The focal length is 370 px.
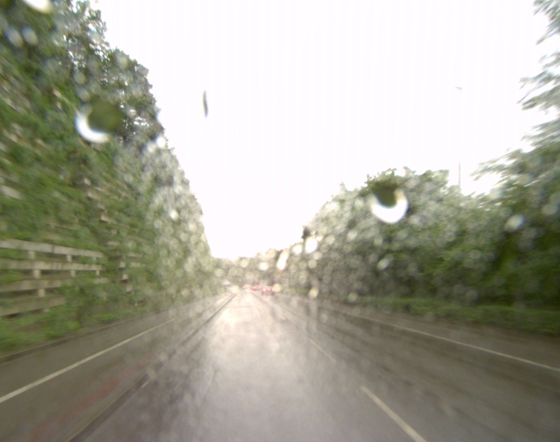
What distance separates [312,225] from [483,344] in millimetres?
26258

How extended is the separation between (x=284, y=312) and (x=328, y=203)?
10840 mm

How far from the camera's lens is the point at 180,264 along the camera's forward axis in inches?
1232

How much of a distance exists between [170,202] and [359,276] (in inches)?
1244

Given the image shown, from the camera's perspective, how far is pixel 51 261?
12.4 metres

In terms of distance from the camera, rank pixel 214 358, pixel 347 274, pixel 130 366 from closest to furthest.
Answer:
pixel 130 366 < pixel 214 358 < pixel 347 274

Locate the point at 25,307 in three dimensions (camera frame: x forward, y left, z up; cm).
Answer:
(948, 711, -237)

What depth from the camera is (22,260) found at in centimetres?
1019

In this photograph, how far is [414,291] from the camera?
1750cm

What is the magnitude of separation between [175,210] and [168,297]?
27420 millimetres

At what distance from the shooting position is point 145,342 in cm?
920

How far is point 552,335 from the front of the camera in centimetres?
796

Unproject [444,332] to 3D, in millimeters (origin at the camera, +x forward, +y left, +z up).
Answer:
(10823, -4799, -3314)

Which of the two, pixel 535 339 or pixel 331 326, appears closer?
pixel 535 339

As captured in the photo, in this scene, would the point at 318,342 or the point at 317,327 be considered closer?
the point at 318,342

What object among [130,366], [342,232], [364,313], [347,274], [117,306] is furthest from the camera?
[347,274]

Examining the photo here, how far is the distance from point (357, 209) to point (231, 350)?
16.3 meters

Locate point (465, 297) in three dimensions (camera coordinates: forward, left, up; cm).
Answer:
(1335, -652, -279)

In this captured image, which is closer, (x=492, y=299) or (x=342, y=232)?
(x=492, y=299)

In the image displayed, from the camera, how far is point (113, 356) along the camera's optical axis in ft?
24.1

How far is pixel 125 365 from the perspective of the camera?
6.51m

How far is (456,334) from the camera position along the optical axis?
10.4 metres

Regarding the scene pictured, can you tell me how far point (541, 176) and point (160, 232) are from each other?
82.8ft
